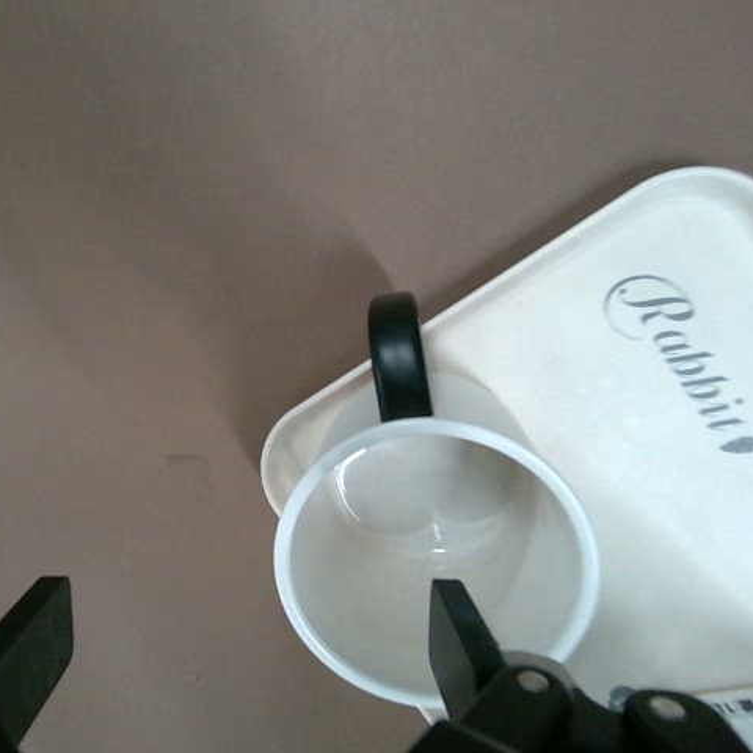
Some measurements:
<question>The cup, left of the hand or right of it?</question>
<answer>Right</answer>
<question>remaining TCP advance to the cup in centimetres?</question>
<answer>9.9 centimeters</answer>
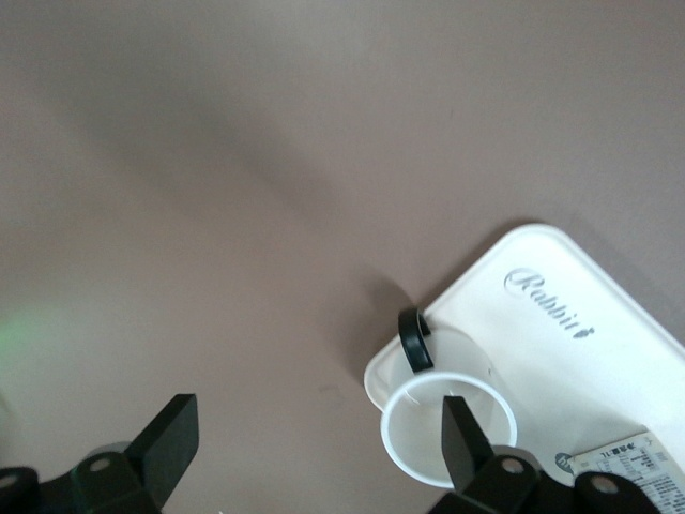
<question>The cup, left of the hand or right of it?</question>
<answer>Right</answer>
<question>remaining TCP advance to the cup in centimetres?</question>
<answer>13.4 centimeters</answer>
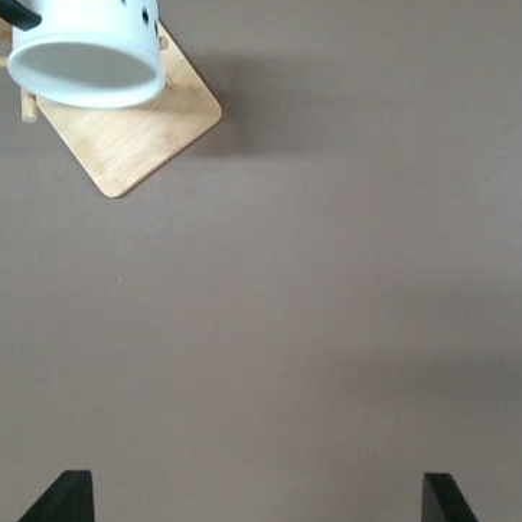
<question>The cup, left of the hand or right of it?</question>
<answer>Left</answer>
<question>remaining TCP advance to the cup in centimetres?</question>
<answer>16.1 centimeters</answer>
